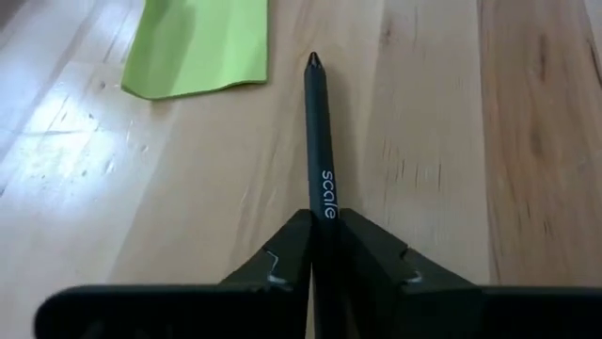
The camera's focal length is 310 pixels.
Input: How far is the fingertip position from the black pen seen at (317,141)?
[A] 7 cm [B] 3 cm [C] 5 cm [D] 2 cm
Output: B
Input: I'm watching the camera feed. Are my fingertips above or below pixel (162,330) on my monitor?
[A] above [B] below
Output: A
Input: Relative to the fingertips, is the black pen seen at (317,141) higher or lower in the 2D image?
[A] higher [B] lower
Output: A
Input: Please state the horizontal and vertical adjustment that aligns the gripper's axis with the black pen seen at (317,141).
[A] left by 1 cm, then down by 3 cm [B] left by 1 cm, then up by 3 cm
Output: B
